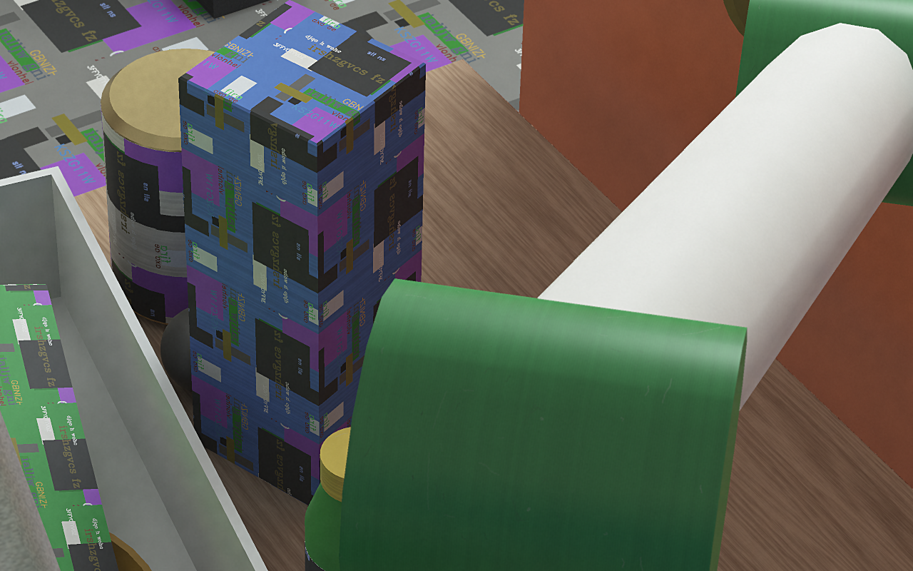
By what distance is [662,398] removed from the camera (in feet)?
1.756

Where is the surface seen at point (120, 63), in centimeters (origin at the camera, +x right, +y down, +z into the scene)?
(-34.2, -22.6, 305.4)

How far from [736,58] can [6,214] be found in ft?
1.132

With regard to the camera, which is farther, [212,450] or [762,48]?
[212,450]

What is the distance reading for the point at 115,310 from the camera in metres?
1.286

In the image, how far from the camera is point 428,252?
1427 mm

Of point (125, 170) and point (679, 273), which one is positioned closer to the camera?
point (679, 273)

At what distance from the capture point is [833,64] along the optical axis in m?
0.796

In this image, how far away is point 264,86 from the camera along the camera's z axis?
1.190m

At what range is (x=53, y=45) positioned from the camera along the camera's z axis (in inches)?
121.03

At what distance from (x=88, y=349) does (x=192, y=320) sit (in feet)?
0.335

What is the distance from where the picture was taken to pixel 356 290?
1236 mm

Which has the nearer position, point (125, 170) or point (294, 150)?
point (294, 150)

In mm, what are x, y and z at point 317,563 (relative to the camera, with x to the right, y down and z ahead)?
(-54, 108, 1172)

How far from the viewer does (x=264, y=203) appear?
1202 millimetres

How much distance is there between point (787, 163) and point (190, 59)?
681 mm

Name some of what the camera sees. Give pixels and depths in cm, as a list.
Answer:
- box [294,230]: 119.9 cm

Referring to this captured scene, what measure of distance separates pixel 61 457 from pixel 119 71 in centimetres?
20.3
